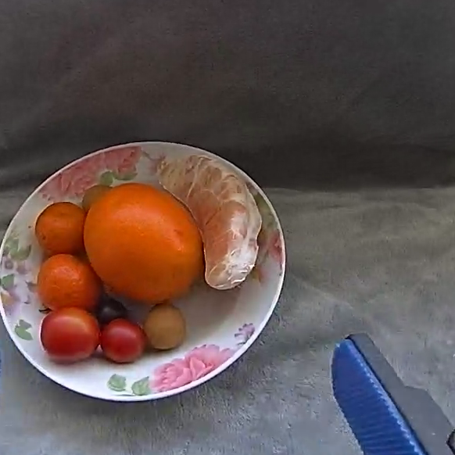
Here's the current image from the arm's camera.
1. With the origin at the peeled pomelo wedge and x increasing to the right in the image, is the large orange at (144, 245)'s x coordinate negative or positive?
negative
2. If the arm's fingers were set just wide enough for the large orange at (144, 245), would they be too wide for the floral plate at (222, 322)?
no
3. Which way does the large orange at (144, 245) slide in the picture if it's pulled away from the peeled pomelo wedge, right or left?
left
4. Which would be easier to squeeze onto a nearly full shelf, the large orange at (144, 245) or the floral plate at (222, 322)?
the large orange
